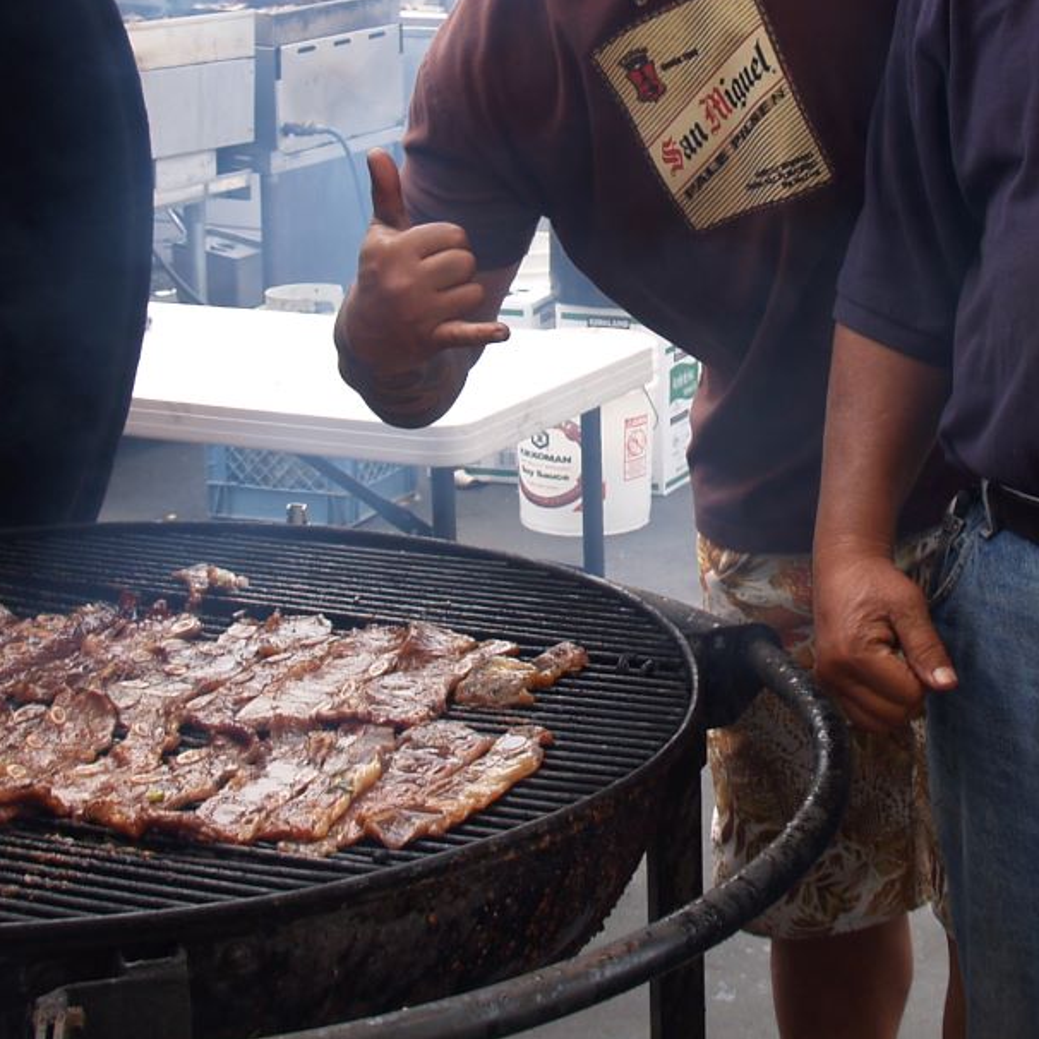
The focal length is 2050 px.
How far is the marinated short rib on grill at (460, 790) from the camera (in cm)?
212.7
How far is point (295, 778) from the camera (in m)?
2.123
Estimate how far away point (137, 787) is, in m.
2.150
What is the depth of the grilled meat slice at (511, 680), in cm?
239.5
